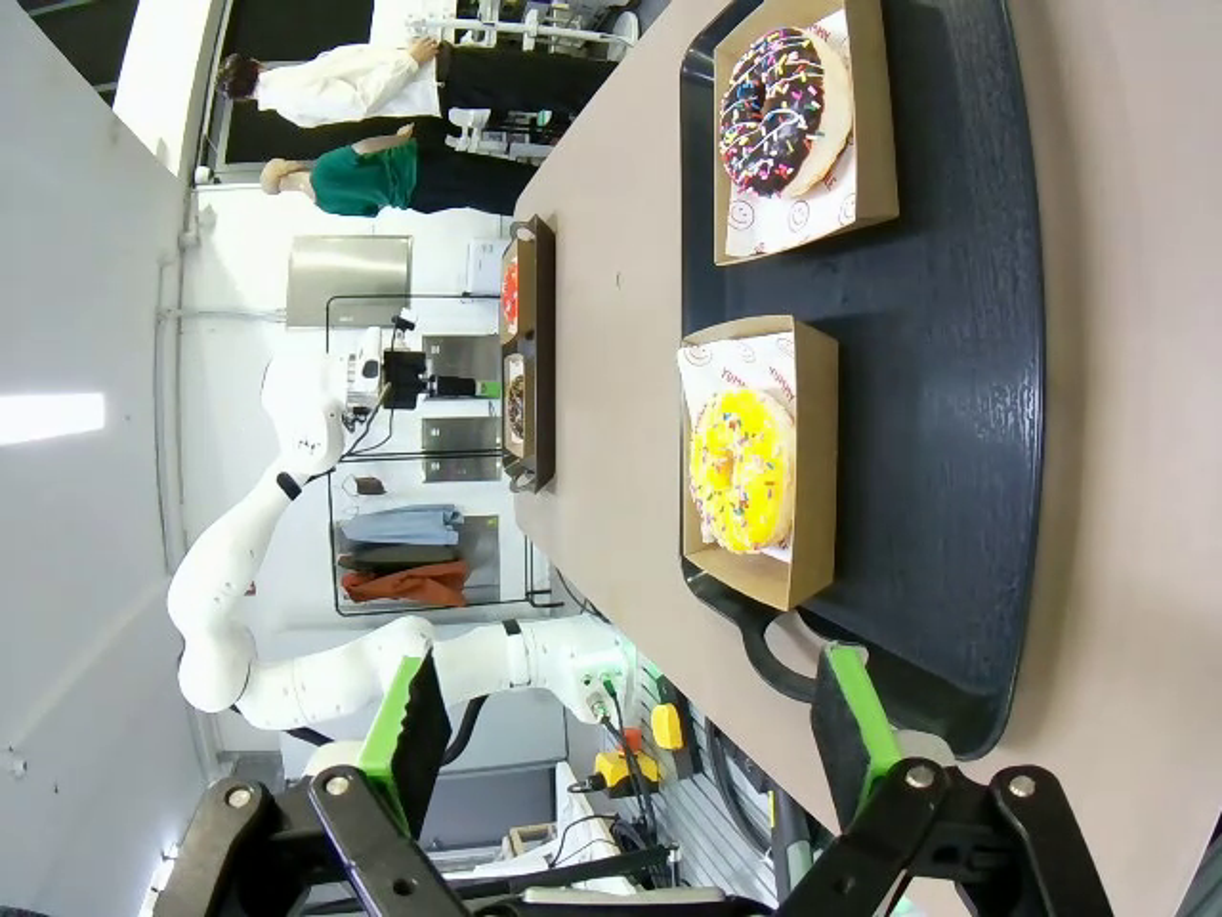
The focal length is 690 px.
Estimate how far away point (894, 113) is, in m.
0.269
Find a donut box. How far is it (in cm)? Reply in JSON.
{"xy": [760, 220], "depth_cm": 34.5}
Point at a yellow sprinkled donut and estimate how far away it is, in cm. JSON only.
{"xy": [739, 469], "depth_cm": 35.8}
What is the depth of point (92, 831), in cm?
201.4
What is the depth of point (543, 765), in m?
4.420
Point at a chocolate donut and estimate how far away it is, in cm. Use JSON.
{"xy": [774, 96], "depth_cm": 29.3}
